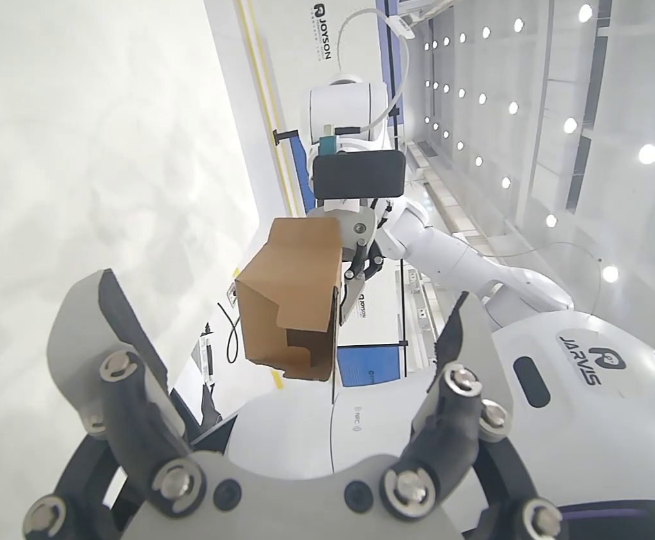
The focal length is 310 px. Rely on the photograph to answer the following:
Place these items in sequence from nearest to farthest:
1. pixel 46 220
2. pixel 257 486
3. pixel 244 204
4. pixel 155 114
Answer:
pixel 257 486 → pixel 46 220 → pixel 155 114 → pixel 244 204

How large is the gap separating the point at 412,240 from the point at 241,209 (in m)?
0.374

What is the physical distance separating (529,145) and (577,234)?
65.80 inches

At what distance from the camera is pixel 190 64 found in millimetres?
500

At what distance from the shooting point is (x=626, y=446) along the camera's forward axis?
0.283m

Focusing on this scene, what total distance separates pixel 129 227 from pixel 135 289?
0.073 m

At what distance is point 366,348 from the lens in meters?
3.718

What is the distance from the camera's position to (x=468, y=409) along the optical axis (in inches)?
3.07

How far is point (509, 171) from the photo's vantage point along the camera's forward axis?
582.7cm

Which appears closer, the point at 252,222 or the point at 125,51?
the point at 125,51

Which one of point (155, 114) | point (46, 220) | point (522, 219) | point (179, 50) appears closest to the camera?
point (46, 220)

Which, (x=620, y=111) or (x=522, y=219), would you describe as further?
(x=522, y=219)

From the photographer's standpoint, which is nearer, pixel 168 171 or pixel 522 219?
pixel 168 171

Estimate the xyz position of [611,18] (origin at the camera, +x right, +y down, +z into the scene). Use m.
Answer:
(3.391, -2.988, 3.624)

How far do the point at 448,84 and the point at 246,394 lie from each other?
25.336 feet

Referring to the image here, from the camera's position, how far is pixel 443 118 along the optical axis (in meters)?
7.320

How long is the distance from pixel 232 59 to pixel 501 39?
17.862 feet

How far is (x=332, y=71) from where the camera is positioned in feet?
8.817

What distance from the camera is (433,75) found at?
6981mm

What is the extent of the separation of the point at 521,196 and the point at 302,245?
6449mm

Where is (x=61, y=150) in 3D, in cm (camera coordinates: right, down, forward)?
(-24.7, -11.3, 25.8)

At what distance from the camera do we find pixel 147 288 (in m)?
0.362

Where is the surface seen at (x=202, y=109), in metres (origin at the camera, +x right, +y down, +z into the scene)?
(-0.223, -0.288, 0.532)
